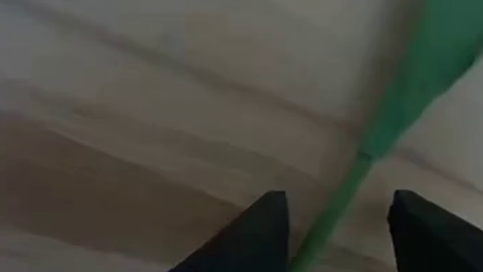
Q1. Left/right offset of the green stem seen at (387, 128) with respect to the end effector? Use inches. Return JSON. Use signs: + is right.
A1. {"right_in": 0.4}

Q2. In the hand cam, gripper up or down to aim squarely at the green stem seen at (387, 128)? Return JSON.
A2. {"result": "up"}

